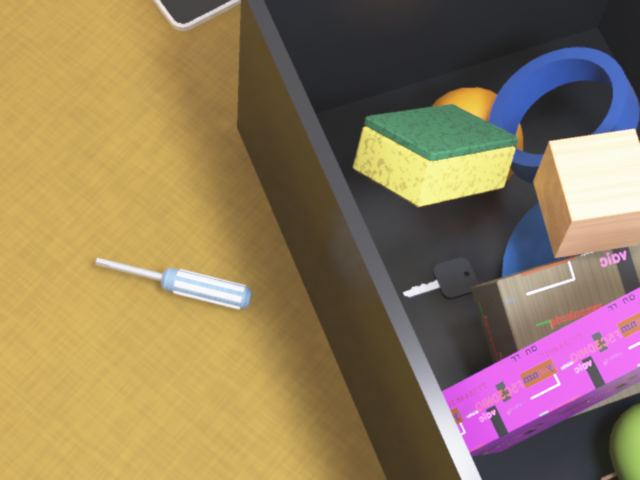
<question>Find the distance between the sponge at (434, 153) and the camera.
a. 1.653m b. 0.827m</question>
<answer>b. 0.827m</answer>
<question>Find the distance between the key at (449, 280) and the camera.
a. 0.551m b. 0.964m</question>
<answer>b. 0.964m</answer>
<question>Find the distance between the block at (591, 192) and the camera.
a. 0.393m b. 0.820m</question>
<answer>b. 0.820m</answer>
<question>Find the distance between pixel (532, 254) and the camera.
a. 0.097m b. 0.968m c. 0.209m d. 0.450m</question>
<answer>b. 0.968m</answer>
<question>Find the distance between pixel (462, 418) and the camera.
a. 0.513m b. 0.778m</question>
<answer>b. 0.778m</answer>
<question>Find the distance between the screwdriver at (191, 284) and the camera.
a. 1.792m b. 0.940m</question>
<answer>b. 0.940m</answer>
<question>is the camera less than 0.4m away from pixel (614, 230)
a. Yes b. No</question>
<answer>b. No</answer>
